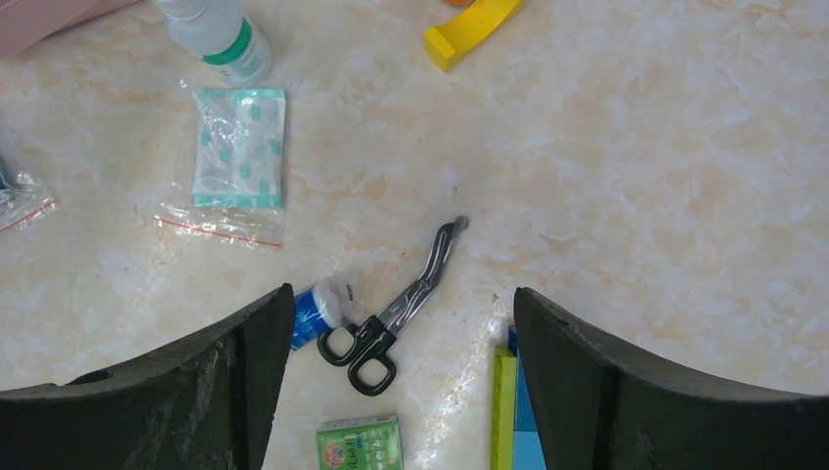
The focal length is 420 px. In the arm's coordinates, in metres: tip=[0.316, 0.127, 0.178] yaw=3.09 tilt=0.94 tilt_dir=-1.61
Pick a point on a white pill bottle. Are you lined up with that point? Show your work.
White pill bottle: pixel (211, 28)
Going straight down, the gripper lands at: (409, 282)
Offset right in the image ≈ -0.118 m
Offset up in the image ≈ 0.150 m
Image right, in the arm's axes = (cos(yaw), sin(yaw)) = (cos(3.09), sin(3.09)) = (-0.999, 0.052)
Image up, in the arm's axes = (-sin(yaw), cos(yaw)) = (-0.052, -0.999)
Move = offset right · image right + offset up · image up = -0.118 · (-0.999, 0.052) + 0.150 · (-0.052, -0.999) = (0.110, -0.156) m
Goal = tip + move = (0.316, 0.127) + (0.110, -0.156) = (0.426, -0.029) m
Distance to move = √(0.110² + (-0.156)²) = 0.191 m
Lined up (within 0.02 m)? 0.191 ≥ 0.02, so no
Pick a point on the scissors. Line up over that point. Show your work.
Scissors: pixel (375, 335)
Going straight down, the gripper lands at: (409, 282)
Offset right in the image ≈ -0.024 m
Offset up in the image ≈ -0.037 m
Image right, in the arm's axes = (cos(yaw), sin(yaw)) = (cos(3.09), sin(3.09)) = (-0.999, 0.052)
Image up, in the arm's axes = (-sin(yaw), cos(yaw)) = (-0.052, -0.999)
Move = offset right · image right + offset up · image up = -0.024 · (-0.999, 0.052) + (-0.037) · (-0.052, -0.999) = (0.026, 0.036) m
Goal = tip + move = (0.316, 0.127) + (0.026, 0.036) = (0.342, 0.163) m
Distance to move = √(0.026² + 0.036²) = 0.044 m
Lined up to begin with (within 0.02 m)? 0.044 ≥ 0.02, so no
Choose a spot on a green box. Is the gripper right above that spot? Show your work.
Green box: pixel (358, 443)
Going straight down, the gripper lands at: (409, 282)
Offset right in the image ≈ -0.035 m
Offset up in the image ≈ -0.111 m
Image right, in the arm's axes = (cos(yaw), sin(yaw)) = (cos(3.09), sin(3.09)) = (-0.999, 0.052)
Image up, in the arm's axes = (-sin(yaw), cos(yaw)) = (-0.052, -0.999)
Move = offset right · image right + offset up · image up = -0.035 · (-0.999, 0.052) + (-0.111) · (-0.052, -0.999) = (0.041, 0.109) m
Goal = tip + move = (0.316, 0.127) + (0.041, 0.109) = (0.357, 0.236) m
Distance to move = √(0.041² + 0.109²) = 0.116 m
Lined up (within 0.02 m)? 0.116 ≥ 0.02, so no
